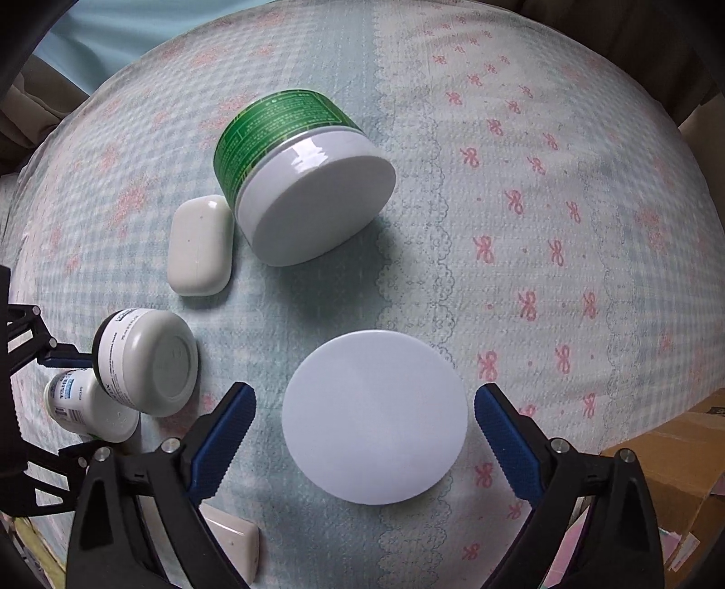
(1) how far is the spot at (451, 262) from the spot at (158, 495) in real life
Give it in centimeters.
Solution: It's about 15.0 centimeters.
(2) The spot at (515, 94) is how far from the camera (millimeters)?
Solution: Depth: 147 millimeters.
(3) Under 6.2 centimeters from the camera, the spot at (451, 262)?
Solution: No
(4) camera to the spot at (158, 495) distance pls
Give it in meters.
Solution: It's 0.043 meters away.
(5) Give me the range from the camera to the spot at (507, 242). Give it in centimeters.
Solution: About 13.3 centimeters.
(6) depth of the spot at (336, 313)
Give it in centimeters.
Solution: Maybe 13.5 centimeters.
